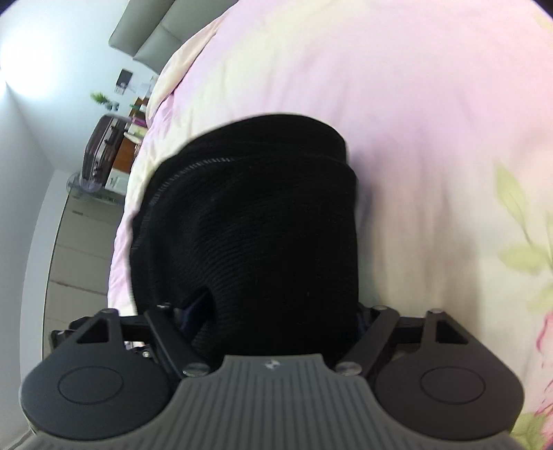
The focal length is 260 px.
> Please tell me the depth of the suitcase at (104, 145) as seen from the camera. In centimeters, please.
163.4 cm
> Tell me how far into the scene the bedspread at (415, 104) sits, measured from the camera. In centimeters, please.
17.1 cm
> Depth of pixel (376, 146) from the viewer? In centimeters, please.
19.4 cm
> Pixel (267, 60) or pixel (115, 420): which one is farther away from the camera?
pixel (267, 60)
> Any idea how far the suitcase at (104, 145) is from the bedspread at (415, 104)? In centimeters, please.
215.0 cm
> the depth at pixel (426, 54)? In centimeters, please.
16.4 cm
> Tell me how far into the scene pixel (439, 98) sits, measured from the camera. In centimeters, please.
15.2 cm
